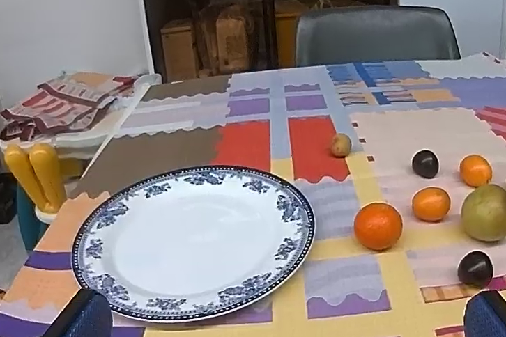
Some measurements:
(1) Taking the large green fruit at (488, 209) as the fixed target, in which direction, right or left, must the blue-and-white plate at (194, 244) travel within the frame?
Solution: right
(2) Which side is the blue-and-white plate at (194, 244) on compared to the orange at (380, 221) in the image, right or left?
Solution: left
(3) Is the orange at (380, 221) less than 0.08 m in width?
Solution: yes
